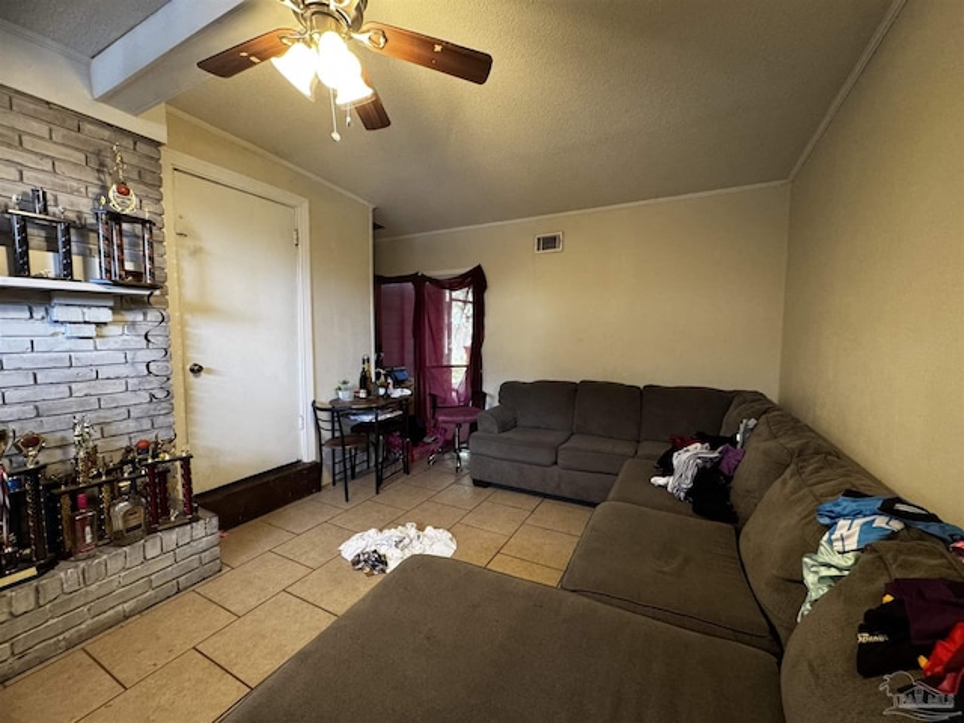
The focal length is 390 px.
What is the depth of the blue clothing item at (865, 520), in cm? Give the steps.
Endpoints: (819, 523), (904, 523)
Physical size ≈ 22.6 cm
Size in pixels = 904 - 819 = 85 px
Depth = focal length · physical size / size in pixels = 390 · 22.6 / 85 = 103.7 cm
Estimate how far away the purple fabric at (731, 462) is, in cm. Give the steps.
Endpoints: (739, 447), (726, 476)
Physical size ≈ 18.2 cm
Size in pixels = √((739 - 726)² + (476 - 447)²) = 32 px
Depth = focal length · physical size / size in pixels = 390 · 18.2 / 32 = 221.8 cm
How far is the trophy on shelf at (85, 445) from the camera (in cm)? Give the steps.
Endpoints: (81, 416), (87, 481)
Physical size ≈ 31.1 cm
Size in pixels = √((87 - 81)² + (481 - 416)²) = 65 px
Depth = focal length · physical size / size in pixels = 390 · 31.1 / 65 = 186.6 cm
